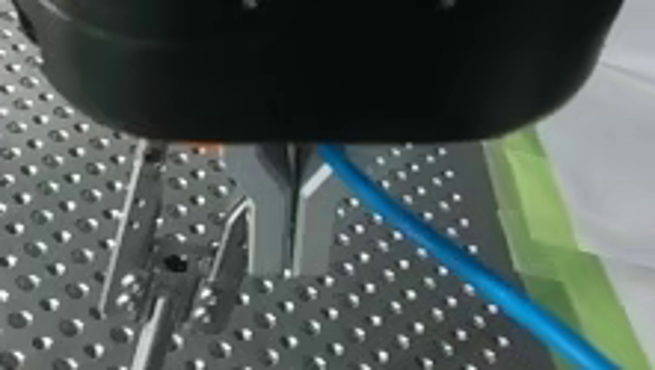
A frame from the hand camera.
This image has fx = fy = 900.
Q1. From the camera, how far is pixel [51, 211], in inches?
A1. 15.3 in

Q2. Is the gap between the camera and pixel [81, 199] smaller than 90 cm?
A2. yes

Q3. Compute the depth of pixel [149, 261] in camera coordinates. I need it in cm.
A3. 21.1 cm

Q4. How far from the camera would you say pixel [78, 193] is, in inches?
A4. 15.8 in

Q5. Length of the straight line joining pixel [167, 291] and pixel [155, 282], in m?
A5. 0.004 m

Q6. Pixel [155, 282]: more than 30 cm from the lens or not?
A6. no

